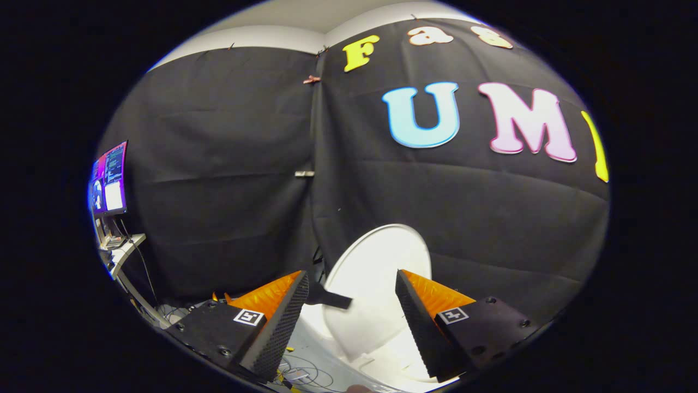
(1) Depth of pixel x=379, y=167 from the viewer?
Solution: 78.4 cm
(2) Depth of the black cloth wall at x=218, y=164 from the viewer?
Solution: 62.6 cm
(3) Depth of pixel x=481, y=274 from the viewer?
Solution: 52.0 cm
(4) Depth of pixel x=470, y=290 from the viewer?
Solution: 55.2 cm
